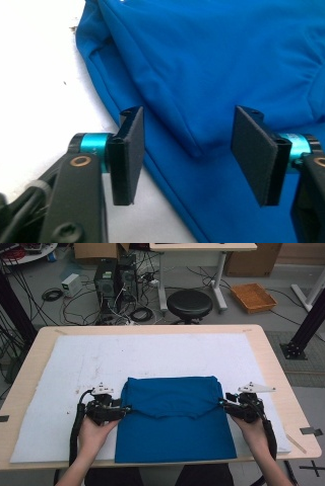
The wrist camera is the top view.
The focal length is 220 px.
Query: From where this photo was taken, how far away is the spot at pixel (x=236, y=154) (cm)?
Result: 10.6
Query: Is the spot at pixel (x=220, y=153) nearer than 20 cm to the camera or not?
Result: Yes
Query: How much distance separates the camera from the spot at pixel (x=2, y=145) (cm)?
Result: 10.5
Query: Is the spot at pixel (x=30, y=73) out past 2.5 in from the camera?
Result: Yes
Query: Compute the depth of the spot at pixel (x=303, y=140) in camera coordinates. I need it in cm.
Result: 7.7
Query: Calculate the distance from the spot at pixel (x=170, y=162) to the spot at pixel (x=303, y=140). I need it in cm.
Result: 6.2
